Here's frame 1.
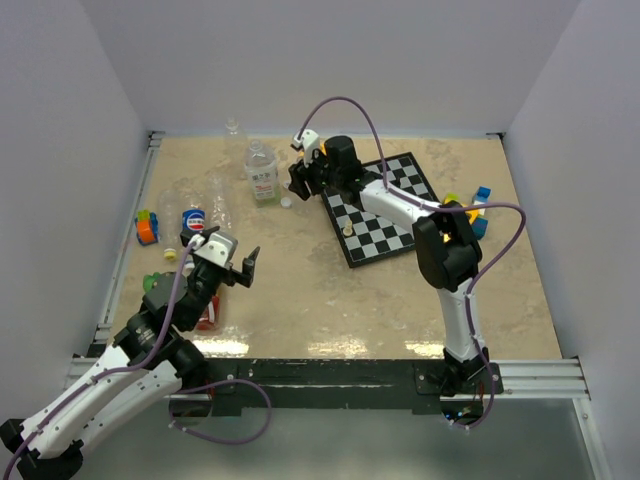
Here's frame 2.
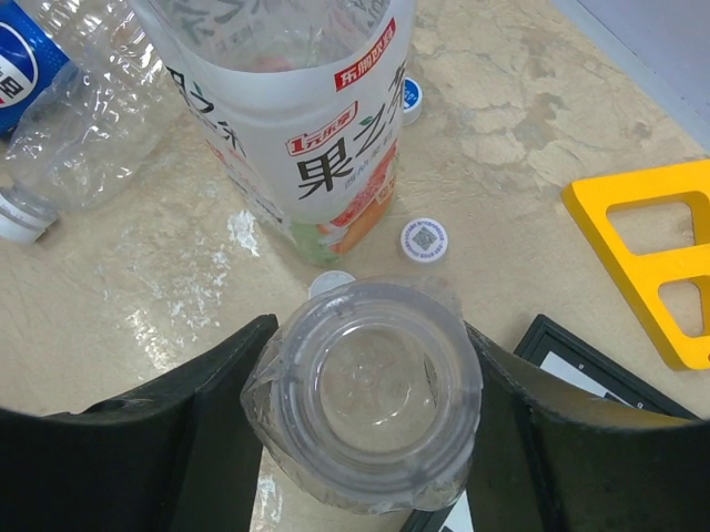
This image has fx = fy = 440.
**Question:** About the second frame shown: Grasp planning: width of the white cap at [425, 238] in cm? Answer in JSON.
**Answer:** {"result_cm": 2.9}

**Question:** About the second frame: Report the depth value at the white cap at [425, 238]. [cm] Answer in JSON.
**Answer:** {"result_cm": 26.6}

